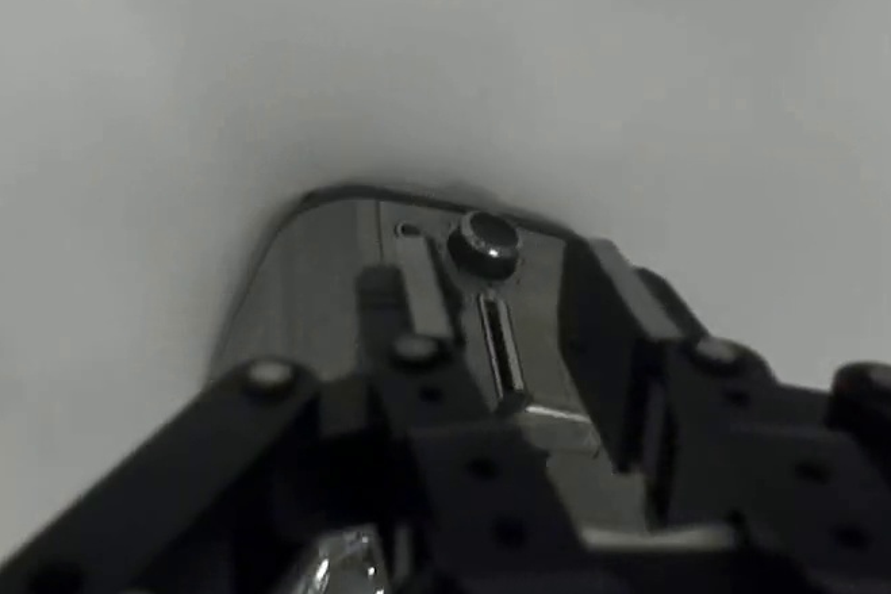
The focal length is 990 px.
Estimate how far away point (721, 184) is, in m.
0.42
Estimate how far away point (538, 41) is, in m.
0.39
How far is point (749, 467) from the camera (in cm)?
9.9
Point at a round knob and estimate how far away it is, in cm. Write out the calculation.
Pixel: (484, 241)
Edges: (456, 230), (517, 261)
Span in pixels = √((517 − 456)² + (261 − 230)²) = 68 px
Actual span ≈ 2.6 cm
Depth = focal length × actual span / span in pixels = 990 × 2.6 / 68 = 37.9 cm
